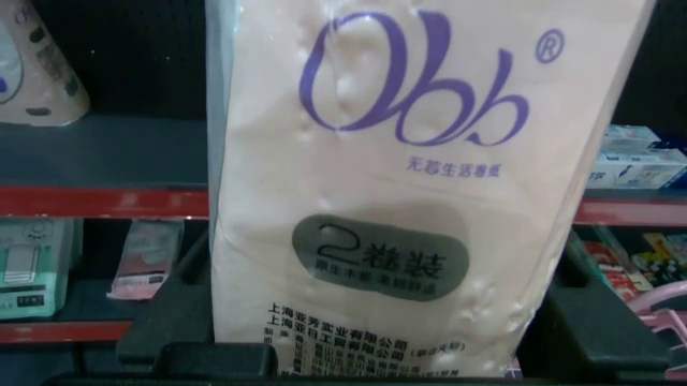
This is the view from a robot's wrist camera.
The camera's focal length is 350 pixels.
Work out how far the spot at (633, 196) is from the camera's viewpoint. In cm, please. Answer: 48.0 centimetres
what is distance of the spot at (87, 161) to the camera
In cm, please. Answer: 42.7 centimetres
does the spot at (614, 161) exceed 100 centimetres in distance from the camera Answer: No
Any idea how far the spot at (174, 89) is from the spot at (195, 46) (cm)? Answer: 7.0 centimetres
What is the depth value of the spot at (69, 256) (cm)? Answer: 73.5 centimetres
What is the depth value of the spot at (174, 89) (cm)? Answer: 51.0 centimetres
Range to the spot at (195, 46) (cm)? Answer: 48.8 centimetres
